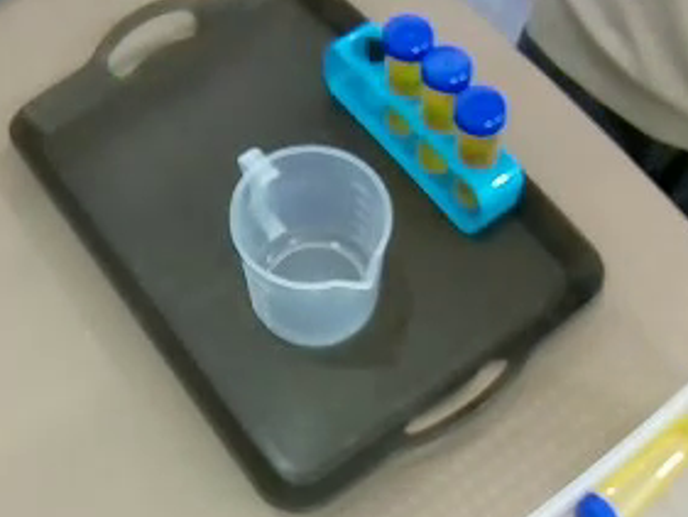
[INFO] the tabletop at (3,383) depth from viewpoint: 598 mm
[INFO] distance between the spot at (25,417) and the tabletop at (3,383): 32 mm
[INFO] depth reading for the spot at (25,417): 587 mm
